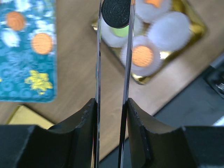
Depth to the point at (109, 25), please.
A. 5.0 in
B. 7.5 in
B
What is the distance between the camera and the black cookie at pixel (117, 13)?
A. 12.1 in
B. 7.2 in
B
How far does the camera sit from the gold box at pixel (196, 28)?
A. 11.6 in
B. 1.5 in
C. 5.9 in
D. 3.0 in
A
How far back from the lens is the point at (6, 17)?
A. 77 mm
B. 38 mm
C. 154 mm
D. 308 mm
D
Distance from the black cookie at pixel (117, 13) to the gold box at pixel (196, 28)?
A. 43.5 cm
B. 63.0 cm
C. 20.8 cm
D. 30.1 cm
C
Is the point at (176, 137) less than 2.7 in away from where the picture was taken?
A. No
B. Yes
B
